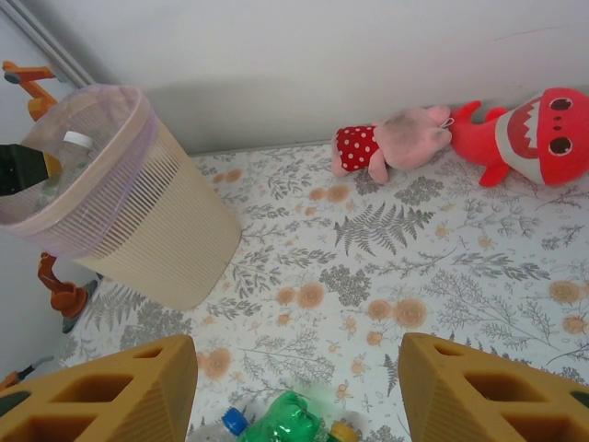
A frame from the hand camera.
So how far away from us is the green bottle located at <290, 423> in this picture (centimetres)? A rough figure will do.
Depth: 41 centimetres.
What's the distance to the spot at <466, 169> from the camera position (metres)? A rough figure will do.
I'd estimate 0.57 metres.
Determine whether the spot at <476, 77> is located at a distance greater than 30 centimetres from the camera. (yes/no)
Yes
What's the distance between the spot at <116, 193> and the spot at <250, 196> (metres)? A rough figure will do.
Around 0.32 metres, point to point.
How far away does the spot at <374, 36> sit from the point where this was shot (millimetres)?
The camera is 563 millimetres from the spot at <374, 36>.
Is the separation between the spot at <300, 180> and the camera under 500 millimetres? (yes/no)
No
